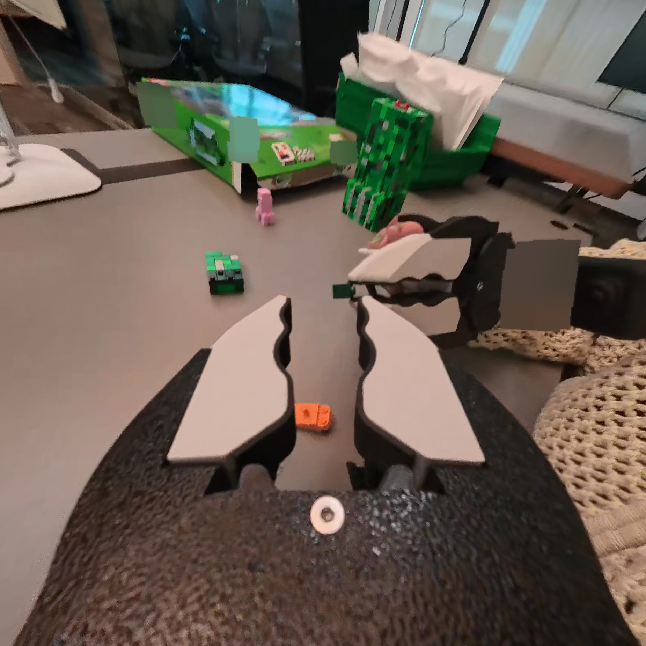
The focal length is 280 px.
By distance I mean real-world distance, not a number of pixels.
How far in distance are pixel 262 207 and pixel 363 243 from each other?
0.470ft

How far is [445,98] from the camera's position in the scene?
0.462m

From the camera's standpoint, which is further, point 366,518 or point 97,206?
point 97,206

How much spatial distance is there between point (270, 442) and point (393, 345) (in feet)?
0.166

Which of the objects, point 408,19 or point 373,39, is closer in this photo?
point 373,39

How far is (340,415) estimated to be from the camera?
216mm

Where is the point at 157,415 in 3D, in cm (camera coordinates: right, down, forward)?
(-4.2, 2.3, 7.2)

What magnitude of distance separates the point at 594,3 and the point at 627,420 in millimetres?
4299

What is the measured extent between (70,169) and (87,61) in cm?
396.0

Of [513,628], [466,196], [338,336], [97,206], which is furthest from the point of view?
[466,196]

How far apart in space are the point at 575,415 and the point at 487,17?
4486mm

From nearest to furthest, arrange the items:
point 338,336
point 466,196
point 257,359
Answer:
point 257,359
point 338,336
point 466,196

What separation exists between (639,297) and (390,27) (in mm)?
4526

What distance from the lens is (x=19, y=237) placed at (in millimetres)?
281

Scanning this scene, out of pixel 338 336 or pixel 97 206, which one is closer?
pixel 338 336

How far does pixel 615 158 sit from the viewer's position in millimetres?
716

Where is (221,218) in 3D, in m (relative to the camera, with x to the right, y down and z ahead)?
(-0.134, -0.140, 0.371)

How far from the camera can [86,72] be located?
2.812 m

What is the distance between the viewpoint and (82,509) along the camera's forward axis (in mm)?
54

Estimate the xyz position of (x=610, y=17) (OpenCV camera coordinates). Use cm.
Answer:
(251.9, -268.2, 240.5)

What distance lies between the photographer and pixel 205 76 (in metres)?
2.836

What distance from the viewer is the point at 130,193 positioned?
0.370 meters

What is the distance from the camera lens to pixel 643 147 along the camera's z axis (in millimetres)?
2545
